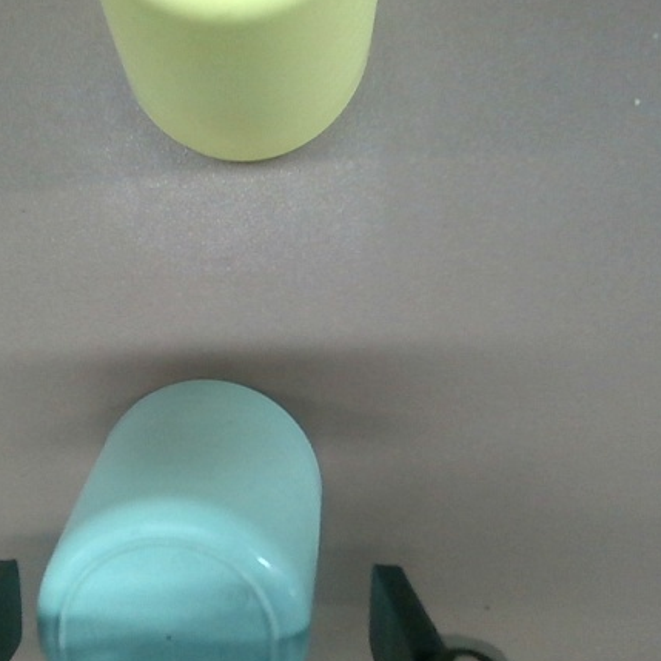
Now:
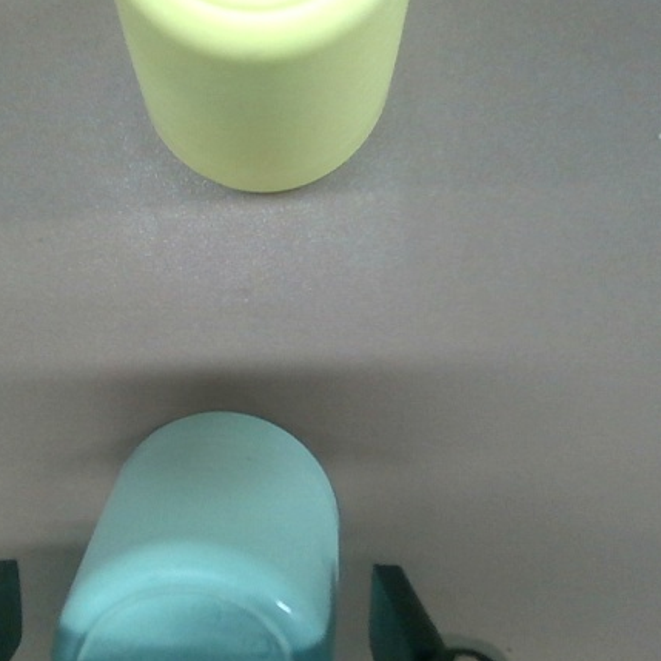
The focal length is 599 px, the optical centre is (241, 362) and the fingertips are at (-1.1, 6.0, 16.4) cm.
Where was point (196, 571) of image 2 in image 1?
[177, 525]
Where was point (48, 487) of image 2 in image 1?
[36, 460]
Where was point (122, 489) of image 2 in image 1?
[107, 453]
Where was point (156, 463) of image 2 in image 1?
[141, 426]
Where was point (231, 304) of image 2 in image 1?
[214, 273]
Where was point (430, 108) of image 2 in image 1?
[409, 75]
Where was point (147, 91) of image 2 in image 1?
[125, 59]
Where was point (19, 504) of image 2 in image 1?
[8, 479]
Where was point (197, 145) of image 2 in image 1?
[177, 113]
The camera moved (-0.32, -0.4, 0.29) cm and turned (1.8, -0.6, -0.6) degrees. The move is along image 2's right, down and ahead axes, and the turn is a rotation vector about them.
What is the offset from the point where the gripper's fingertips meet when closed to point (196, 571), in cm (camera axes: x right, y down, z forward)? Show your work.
Same point in image 1: (177, 525)
Lens distortion: small
Without the rotation = (177, 525) rotated by (-1.8, 0.6, 0.6) degrees = (181, 545)
Shift in y = 545 − 571 = -26 px
Pixels from centre = 545 − 362 = 183 px
Depth = (focal length × move down − pixels from centre × move ahead) / shift = (599 × (-0.4) − 183 × 0.29) / (-26) = (-239.6 − 53.07) / (-26) = -292.67 / (-26) = 11.3 cm
Right of the camera = (x − centre x) × depth / focal length = (196 − 241) × 11.3 / 599 = -0.8 cm
Down from the camera = (y − centre y) × depth / focal length = (571 − 362) × 11.3 / 599 = 3.9 cm
From the fingertips = (right, down, depth) − fingertips = (-0.8, 3.9, 11.3) − (-1.1, 6.0, 16.4) = (0.3, -2.1, -5.1) cm
Would closing now pinch that exact spot? no
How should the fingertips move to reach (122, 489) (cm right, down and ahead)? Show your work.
Same point in image 1: (107, 453)
Lens distortion: small
Without the rotation = (107, 453) rotated by (-1.8, 0.6, 0.6) degrees = (112, 471)
Shift in y = 471 − 489 = -18 px
Pixels from centre = 471 − 362 = 109 px
Depth = (focal length × move down − pixels from centre × move ahead) / shift = (599 × (-0.4) − 109 × 0.29) / (-18) = (-239.6 − 31.61) / (-18) = -271.21 / (-18) = 15.1 cm
Right of the camera = (x − centre x) × depth / focal length = (122 − 241) × 15.1 / 599 = -3.0 cm
Down from the camera = (y − centre y) × depth / focal length = (489 − 362) × 15.1 / 599 = 3.2 cm
From the fingertips = (right, down, depth) − fingertips = (-3.0, 3.2, 15.1) − (-1.1, 6.0, 16.4) = (-1.9, -2.8, -1.3) cm
Would closing now pinch that exact spot? no
